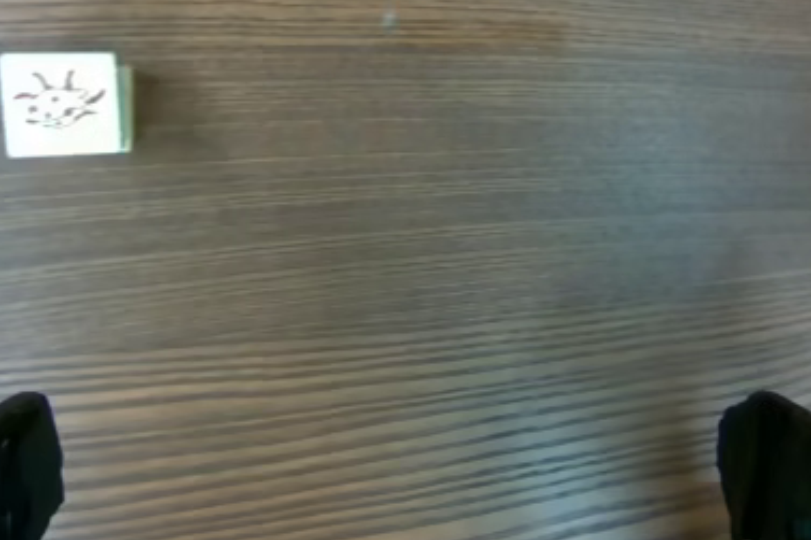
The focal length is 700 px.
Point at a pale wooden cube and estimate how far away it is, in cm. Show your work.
Position in the image: (67, 87)
Edge pixels: (64, 55), (66, 156)
Apparent size = √((66 - 64)² + (156 - 55)²) = 101 px
True size ≈ 2.9 cm
Depth = focal length × true size / apparent size = 700 × 2.9 / 101 = 20.1 cm
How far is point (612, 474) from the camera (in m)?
0.353
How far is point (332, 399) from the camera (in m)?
0.300
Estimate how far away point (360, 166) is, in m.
0.293
